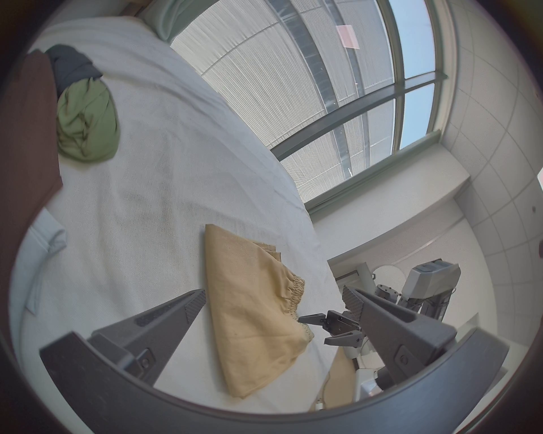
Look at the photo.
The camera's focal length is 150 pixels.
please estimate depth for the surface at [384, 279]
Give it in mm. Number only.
1915
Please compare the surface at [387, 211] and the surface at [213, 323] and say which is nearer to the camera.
surface at [213, 323]
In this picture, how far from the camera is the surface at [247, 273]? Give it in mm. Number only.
216
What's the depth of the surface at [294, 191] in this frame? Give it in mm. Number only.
1296
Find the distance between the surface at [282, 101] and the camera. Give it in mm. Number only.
1030
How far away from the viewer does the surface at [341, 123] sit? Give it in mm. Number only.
1162
